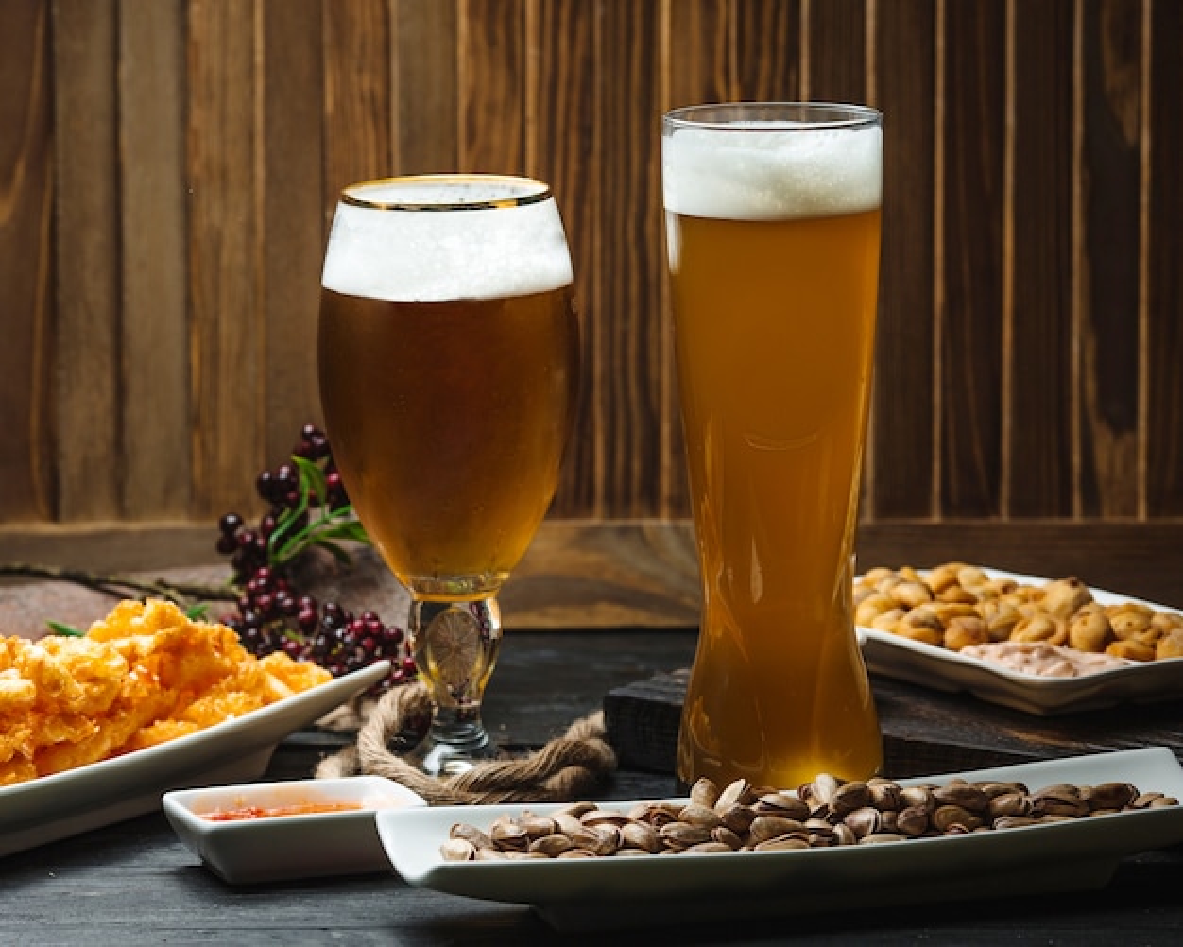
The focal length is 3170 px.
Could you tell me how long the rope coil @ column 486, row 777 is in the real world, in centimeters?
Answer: ~9.8 cm
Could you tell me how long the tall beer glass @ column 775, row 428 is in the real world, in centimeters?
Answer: ~21.7 cm
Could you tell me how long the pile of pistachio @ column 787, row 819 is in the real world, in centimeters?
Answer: ~22.0 cm
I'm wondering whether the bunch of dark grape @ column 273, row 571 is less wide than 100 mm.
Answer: yes
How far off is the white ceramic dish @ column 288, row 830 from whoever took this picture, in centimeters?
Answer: ~97.2 cm
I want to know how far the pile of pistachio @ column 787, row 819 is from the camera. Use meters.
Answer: ~0.958 m
